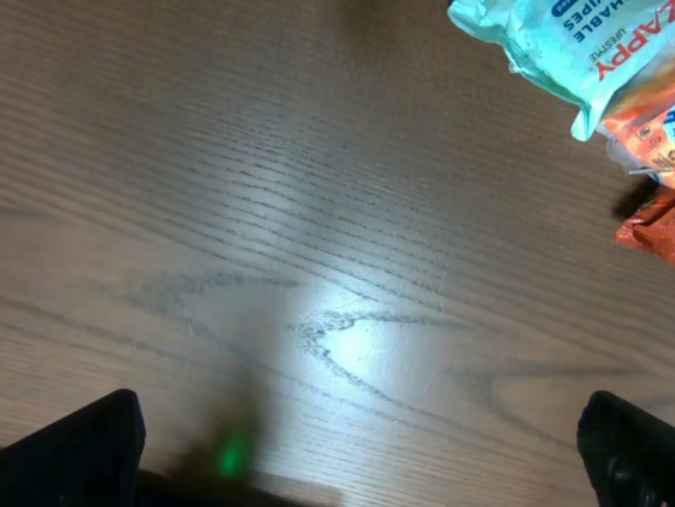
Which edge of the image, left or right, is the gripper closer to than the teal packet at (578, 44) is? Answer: left
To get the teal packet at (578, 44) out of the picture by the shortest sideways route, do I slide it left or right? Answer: right
